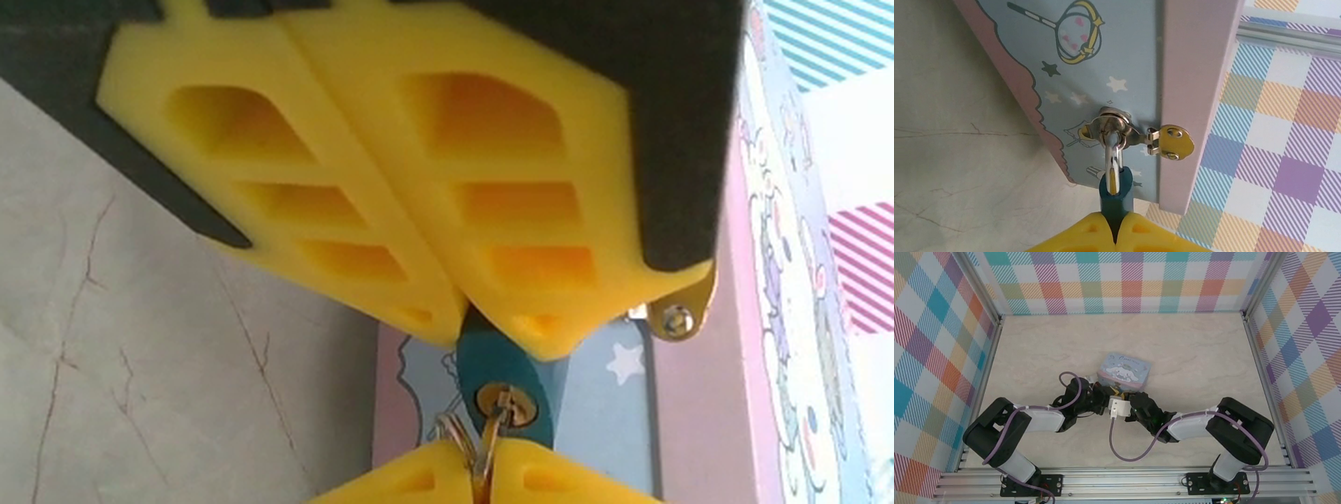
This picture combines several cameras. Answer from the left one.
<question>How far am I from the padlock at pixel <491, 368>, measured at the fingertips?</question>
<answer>approximately 1.6 cm</answer>
